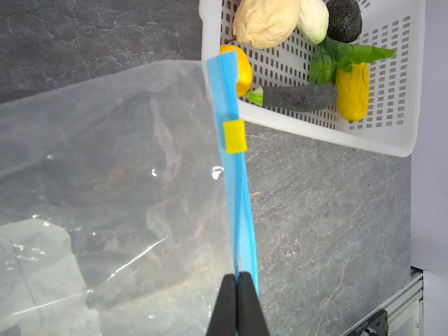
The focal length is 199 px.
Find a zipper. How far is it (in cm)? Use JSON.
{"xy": [230, 183], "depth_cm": 9.5}
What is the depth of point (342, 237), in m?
0.40
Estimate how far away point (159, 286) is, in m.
0.23
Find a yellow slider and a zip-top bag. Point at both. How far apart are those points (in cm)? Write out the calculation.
Yellow slider: at (234, 135), depth ≈ 9.0 cm
Zip-top bag: at (100, 167), depth ≈ 20.3 cm
Difference across the image ≈ 13.7 cm
Depth difference = 20.3 - 9.0 = 11.3 cm
Distance = √(difference across the image² + depth difference²) = √(13.7² + 11.3²) = 17.8 cm
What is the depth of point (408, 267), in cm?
54.4
